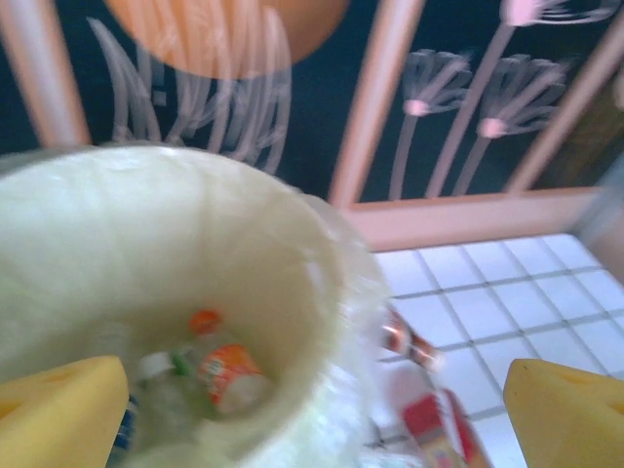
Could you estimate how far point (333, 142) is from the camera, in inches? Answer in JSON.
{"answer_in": 20}
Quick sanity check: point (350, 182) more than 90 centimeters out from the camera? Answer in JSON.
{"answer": false}
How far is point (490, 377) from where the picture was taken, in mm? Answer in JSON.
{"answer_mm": 558}
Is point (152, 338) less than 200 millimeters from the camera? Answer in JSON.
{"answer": false}
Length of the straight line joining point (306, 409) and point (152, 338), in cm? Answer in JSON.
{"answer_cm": 33}
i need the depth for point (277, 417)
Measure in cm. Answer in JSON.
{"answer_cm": 18}
